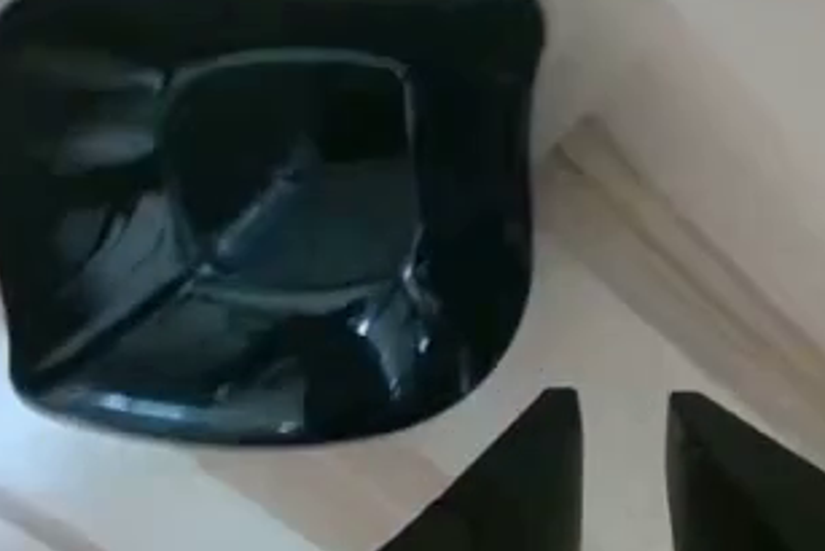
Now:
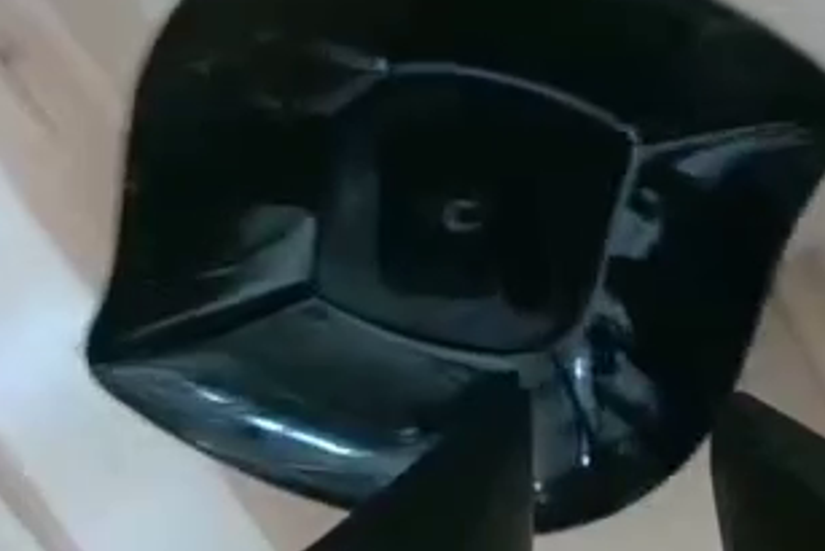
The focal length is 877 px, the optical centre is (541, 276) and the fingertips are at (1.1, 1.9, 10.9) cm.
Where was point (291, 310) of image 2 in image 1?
[176, 298]
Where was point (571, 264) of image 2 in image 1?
[390, 192]
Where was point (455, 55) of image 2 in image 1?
[227, 48]
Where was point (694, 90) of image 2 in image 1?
[428, 21]
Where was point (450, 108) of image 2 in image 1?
[239, 93]
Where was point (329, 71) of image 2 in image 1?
[125, 93]
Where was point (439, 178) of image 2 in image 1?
[255, 153]
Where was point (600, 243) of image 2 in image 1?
[407, 166]
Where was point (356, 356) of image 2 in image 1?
[235, 324]
